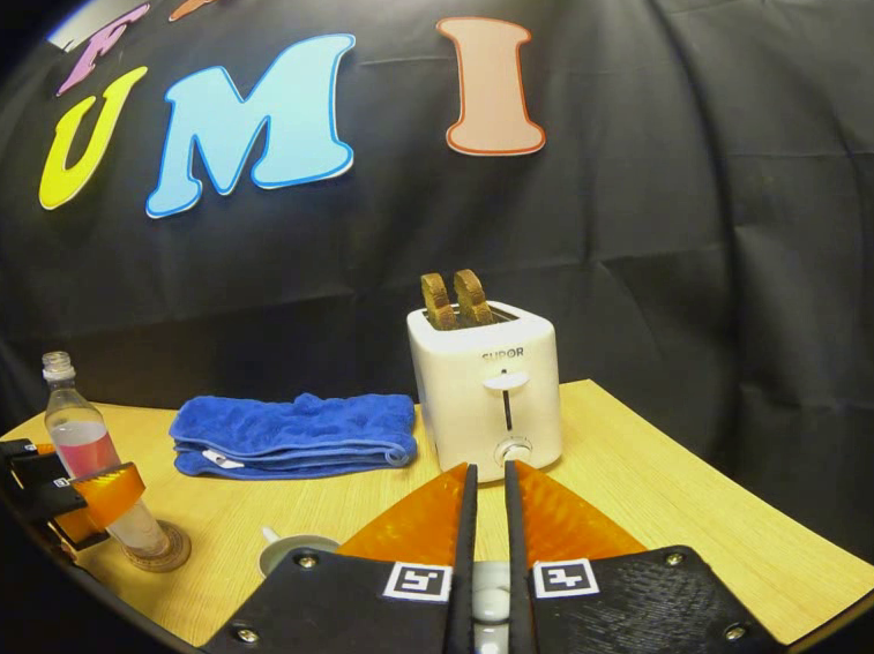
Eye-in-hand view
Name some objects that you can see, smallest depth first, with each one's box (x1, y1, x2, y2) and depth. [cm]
- white toaster: [406, 301, 561, 482], 29.8 cm
- blue towel: [170, 393, 417, 480], 36.4 cm
- colorful letter cutout: [145, 33, 356, 218], 40.9 cm
- colorful letter cutout: [436, 17, 546, 156], 50.0 cm

